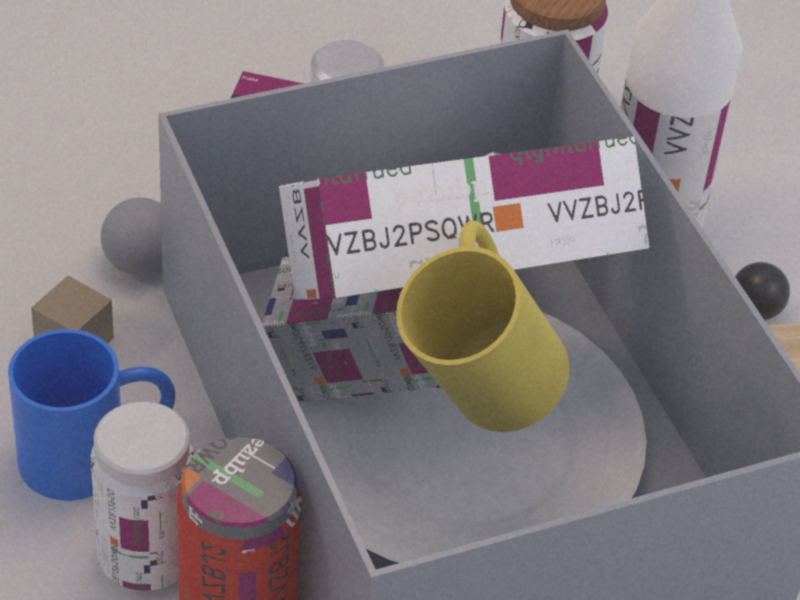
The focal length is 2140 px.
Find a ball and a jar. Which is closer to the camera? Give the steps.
Ball: at (134, 236), depth ~ 151.0 cm
Jar: at (139, 493), depth ~ 128.4 cm
Depths: 128.4 < 151.0
Closer: jar
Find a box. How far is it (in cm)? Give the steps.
Location: (438, 200)
Opposite edges: (287, 243), (641, 193)
Apparent size = sqrt((641 - 287)**2 + (243 - 193)**2) = 358 px
Physical size ~ 23.5 cm
Depth = focal length * physical size / apparent size = 2140 * 23.5 / 358 = 140.5 cm
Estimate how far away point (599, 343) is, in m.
1.53
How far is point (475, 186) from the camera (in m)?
1.34
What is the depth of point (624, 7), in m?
1.80
